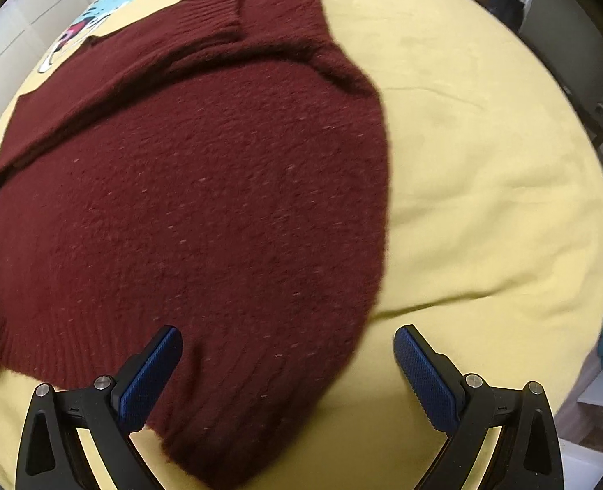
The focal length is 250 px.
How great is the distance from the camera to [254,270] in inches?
4.29

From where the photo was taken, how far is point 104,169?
0.13 m

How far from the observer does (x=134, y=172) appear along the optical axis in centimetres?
12.6

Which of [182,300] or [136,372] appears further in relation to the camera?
[182,300]

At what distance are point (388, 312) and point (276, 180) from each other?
0.08m

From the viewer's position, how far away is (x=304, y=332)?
0.332 feet

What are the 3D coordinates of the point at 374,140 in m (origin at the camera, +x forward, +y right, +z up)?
(0.124, 0.039, 0.056)

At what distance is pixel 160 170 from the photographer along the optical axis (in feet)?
0.41

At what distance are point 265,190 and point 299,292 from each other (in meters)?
0.05

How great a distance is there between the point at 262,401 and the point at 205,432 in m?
0.04

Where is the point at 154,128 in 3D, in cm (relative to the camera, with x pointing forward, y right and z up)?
(13.3, -9.5, 7.7)

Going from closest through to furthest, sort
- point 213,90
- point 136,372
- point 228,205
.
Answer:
point 136,372 < point 228,205 < point 213,90

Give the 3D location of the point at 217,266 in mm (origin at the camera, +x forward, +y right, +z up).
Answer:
(110, -38, -10)

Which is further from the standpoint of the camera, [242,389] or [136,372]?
[242,389]

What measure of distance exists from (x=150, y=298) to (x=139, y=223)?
42 millimetres

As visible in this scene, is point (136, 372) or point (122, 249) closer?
point (136, 372)

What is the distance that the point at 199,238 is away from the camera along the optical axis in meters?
0.11

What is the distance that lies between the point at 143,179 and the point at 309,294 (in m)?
0.11

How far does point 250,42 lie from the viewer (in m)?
0.14

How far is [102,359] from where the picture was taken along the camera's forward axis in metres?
0.10

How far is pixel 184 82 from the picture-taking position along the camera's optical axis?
14.2 centimetres

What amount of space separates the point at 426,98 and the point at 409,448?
8.41 inches

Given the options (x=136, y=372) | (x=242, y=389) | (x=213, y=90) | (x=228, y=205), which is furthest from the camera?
(x=213, y=90)
